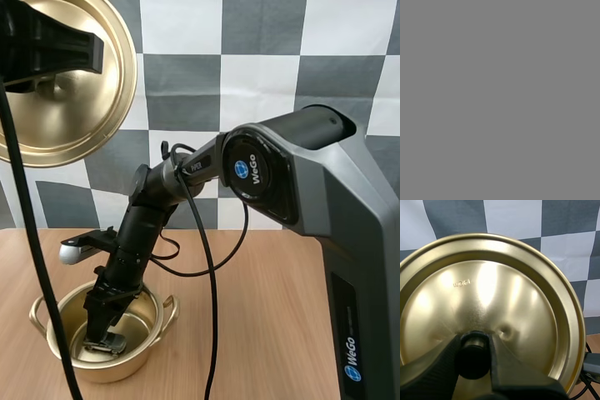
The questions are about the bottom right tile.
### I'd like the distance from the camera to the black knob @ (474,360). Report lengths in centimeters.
10.9

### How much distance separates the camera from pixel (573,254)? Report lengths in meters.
0.515

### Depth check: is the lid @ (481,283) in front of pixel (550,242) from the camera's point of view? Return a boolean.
true

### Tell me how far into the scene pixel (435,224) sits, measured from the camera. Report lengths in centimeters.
43.3

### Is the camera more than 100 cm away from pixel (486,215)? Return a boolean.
false

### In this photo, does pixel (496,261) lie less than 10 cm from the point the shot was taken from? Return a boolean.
false

